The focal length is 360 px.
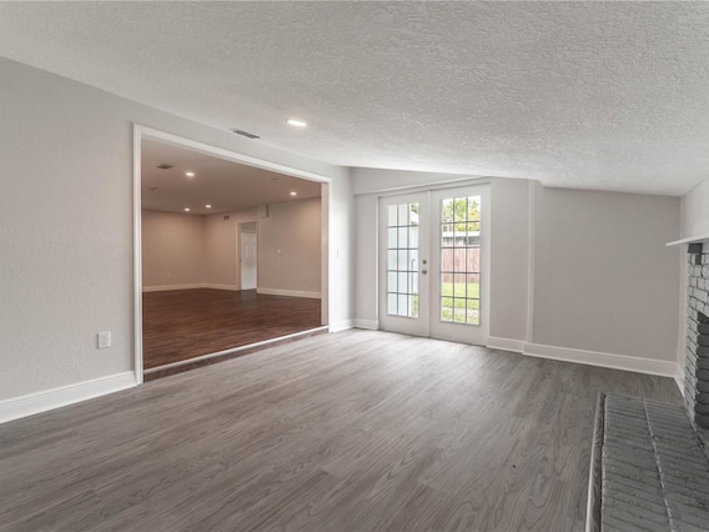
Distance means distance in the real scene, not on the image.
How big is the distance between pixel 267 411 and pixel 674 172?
3.31m

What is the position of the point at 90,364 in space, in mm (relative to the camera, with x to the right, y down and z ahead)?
(-2081, 771, 2791)

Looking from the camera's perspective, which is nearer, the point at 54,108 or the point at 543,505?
the point at 543,505

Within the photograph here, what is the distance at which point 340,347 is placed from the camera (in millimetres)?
4392

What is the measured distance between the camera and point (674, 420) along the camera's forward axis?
2358 millimetres

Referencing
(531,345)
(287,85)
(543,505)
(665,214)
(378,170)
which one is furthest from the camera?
(378,170)

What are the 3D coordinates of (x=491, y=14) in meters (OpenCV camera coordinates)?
(0.42, -0.78, 1.12)

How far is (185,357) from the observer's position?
145 inches

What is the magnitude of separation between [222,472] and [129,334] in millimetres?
1768

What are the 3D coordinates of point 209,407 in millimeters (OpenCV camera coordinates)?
(-1083, 1053, 2651)

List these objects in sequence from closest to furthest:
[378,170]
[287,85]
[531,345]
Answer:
[287,85]
[531,345]
[378,170]

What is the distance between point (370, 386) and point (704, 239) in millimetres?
2377

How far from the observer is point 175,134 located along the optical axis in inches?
129

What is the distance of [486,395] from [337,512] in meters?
1.76

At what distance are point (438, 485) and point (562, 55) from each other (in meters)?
1.90

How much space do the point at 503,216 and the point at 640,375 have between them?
2.06 metres

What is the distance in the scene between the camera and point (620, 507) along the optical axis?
5.06 ft

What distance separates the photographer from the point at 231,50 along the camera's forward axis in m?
1.79

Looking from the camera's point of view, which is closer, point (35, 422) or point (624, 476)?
point (624, 476)

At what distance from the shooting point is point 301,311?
6.92 metres

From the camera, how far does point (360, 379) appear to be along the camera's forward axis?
3.30 m

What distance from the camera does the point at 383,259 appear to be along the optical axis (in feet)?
18.0

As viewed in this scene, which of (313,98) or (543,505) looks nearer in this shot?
(543,505)
